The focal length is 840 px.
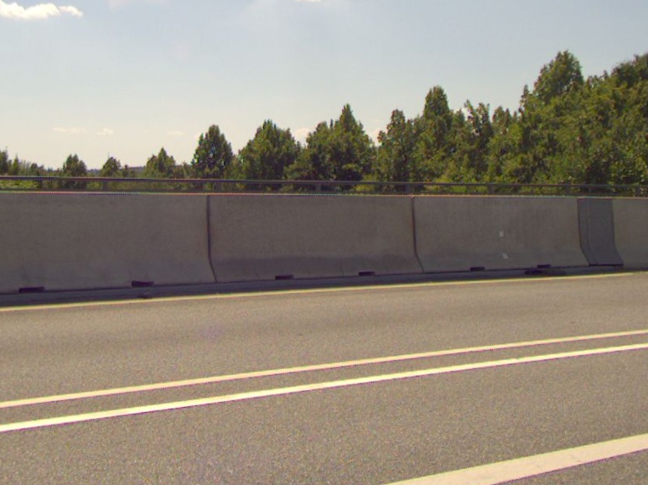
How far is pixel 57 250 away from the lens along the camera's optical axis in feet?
31.5

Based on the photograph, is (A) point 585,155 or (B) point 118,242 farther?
(A) point 585,155

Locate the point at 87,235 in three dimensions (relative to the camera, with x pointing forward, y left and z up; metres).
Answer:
(9.84, 2.87, 0.08)

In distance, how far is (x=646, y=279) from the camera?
42.2 feet

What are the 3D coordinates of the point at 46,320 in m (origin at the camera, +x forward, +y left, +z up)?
(7.70, 2.63, -0.73)

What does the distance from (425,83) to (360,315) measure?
2004 inches

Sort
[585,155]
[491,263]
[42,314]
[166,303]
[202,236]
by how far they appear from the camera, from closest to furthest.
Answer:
[42,314] → [166,303] → [202,236] → [491,263] → [585,155]

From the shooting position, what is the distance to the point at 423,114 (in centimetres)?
5698

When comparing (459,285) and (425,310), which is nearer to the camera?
(425,310)

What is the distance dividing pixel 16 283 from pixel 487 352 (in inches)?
211

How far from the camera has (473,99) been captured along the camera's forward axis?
153 ft

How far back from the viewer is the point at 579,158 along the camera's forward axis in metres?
22.5

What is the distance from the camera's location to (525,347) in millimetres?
7491

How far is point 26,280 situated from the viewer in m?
9.25

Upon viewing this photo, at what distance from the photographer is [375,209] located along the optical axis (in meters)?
12.6

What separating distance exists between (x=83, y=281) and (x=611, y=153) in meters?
16.3

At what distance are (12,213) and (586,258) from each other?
972 centimetres

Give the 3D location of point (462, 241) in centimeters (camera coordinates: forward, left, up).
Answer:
(1358, -211, 4)

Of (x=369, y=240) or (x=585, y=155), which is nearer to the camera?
(x=369, y=240)

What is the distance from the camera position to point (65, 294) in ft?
30.6

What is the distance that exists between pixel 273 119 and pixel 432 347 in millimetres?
69848

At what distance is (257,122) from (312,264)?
6680 cm

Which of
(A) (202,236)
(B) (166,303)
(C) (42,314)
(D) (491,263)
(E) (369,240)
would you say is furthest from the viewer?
(D) (491,263)
